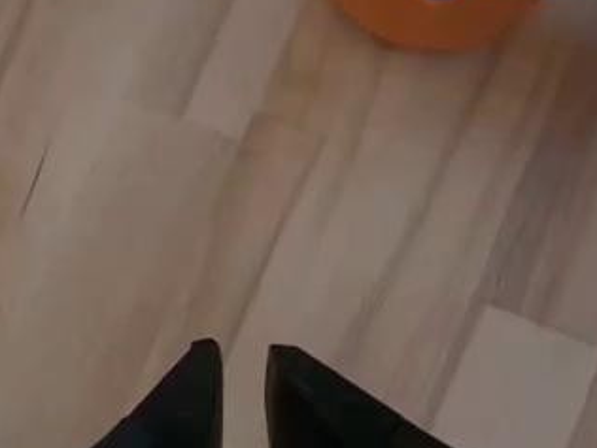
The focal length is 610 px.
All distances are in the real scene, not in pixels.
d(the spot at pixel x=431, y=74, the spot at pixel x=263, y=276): 9 cm
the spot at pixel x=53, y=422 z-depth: 19 cm
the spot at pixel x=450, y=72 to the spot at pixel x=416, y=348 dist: 9 cm
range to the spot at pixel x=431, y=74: 22 cm
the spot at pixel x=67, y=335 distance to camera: 20 cm
